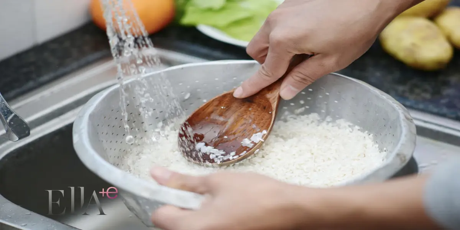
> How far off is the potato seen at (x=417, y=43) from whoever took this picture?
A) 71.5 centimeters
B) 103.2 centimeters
A)
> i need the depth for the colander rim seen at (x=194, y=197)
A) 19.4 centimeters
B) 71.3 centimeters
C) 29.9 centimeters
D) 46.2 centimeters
D)
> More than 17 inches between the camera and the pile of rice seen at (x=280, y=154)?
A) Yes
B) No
A)
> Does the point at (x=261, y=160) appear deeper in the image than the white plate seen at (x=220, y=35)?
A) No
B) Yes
A)
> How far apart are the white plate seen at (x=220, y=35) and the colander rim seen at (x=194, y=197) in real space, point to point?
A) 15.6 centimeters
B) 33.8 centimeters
B)
